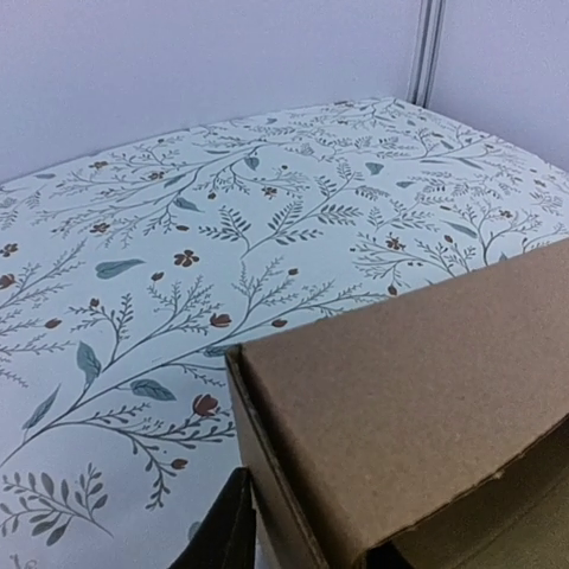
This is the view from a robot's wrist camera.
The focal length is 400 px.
1. If x were measured leftward from the right edge, which of the box @ x=424, y=423 and the image centre would have the higher x, the object or the centre?
The centre
2. Starting from the centre of the picture, which direction leads toward the box @ x=424, y=423, right or left?
Right
